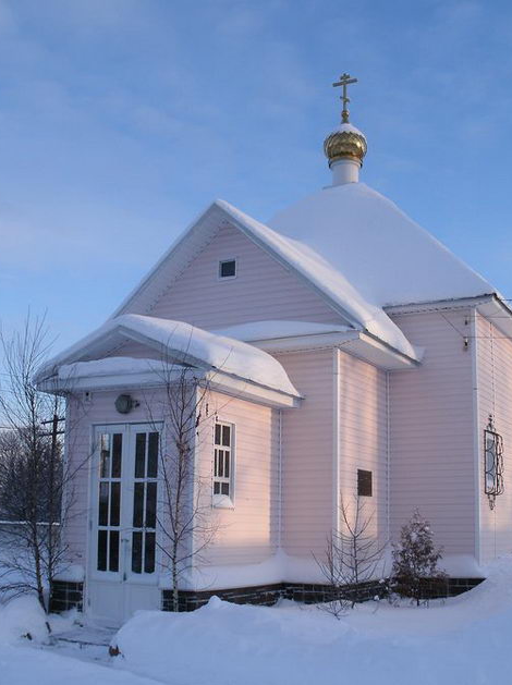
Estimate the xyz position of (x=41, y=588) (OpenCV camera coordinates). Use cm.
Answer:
(-278, 320, 1111)

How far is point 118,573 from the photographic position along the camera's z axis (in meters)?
10.7

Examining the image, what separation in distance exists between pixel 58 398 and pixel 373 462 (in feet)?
16.5

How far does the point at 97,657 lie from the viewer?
9201 millimetres

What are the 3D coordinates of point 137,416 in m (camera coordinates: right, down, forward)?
(-1.51, 0.95, 10.93)

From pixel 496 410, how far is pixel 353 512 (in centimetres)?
389

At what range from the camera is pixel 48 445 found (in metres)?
12.3

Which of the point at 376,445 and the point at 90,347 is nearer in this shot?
the point at 90,347

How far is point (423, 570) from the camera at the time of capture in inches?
495

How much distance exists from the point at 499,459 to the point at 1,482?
8.24 metres

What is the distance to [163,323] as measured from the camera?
11.1m

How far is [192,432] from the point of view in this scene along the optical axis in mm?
10448

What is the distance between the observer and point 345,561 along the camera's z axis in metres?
12.3

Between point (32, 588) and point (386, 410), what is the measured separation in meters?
6.32

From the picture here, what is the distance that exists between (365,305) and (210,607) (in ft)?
19.9

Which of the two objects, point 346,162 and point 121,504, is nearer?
point 121,504

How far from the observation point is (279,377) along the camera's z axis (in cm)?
1220

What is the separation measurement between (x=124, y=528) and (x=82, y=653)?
178cm

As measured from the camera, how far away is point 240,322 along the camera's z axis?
45.0ft

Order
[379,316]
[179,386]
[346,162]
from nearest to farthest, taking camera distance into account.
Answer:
[179,386] < [379,316] < [346,162]

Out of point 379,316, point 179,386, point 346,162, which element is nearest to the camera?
point 179,386

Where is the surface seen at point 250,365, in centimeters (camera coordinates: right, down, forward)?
(-8, 31, 1141)

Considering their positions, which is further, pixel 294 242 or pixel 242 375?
pixel 294 242
